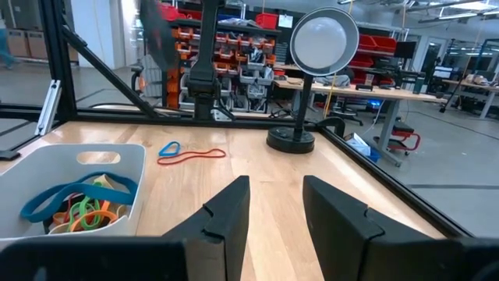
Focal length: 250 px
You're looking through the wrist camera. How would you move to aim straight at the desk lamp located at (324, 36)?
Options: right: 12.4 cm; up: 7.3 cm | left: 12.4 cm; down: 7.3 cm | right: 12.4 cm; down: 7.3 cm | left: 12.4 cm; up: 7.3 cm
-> right: 12.4 cm; up: 7.3 cm
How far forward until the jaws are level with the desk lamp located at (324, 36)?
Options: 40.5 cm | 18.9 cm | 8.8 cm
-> 40.5 cm
